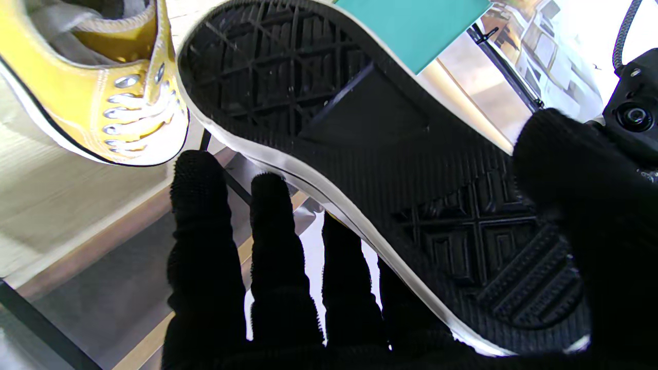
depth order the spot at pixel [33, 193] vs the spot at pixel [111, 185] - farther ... the spot at pixel [111, 185]
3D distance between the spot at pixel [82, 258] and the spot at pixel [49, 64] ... 414 millimeters
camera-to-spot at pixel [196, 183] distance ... 86 millimeters
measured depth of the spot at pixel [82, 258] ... 393 millimeters
